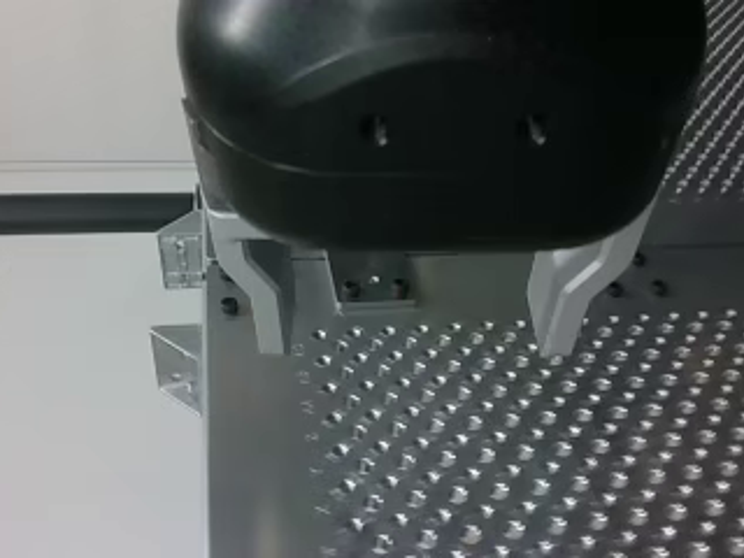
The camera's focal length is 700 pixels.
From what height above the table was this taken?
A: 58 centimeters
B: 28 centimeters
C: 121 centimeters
B
